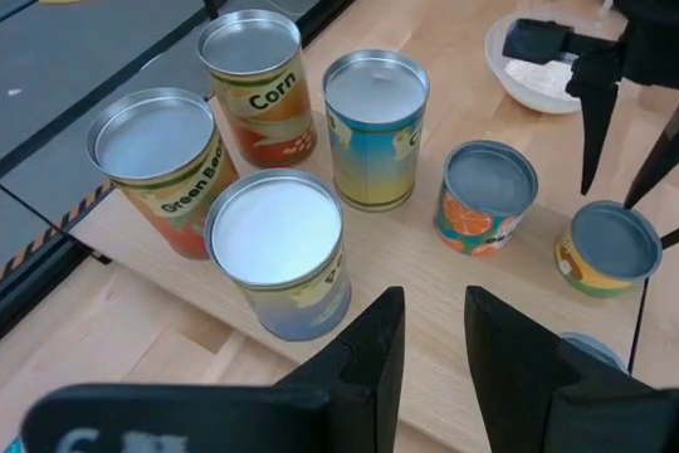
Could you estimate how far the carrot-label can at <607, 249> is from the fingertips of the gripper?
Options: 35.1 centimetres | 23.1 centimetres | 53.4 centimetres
23.1 centimetres

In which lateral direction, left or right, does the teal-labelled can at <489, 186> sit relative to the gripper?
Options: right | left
right

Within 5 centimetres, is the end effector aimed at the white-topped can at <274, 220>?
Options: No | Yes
No

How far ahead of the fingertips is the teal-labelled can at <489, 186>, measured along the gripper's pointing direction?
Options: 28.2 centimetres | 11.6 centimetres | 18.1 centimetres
18.1 centimetres

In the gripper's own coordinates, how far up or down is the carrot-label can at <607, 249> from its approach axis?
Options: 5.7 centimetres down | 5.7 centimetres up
5.7 centimetres down

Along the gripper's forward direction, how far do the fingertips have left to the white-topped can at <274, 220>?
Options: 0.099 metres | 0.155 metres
0.099 metres

